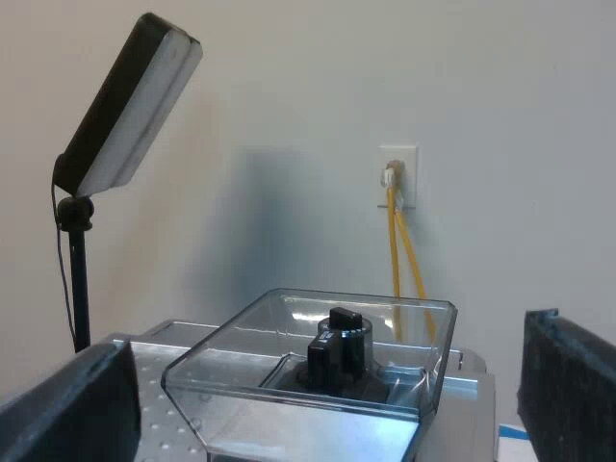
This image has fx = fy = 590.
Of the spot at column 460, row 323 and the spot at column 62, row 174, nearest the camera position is the spot at column 62, row 174.
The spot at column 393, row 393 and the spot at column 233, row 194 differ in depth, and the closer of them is the spot at column 393, row 393.
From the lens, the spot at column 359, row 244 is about 120.0 centimetres away.
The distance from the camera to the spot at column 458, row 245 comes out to 114.3 centimetres.
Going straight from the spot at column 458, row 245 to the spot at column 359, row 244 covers 19.6 centimetres.
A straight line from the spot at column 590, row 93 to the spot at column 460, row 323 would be 48.2 centimetres long.
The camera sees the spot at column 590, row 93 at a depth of 103.7 centimetres.
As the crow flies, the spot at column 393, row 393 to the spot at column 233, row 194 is 98.6 centimetres.
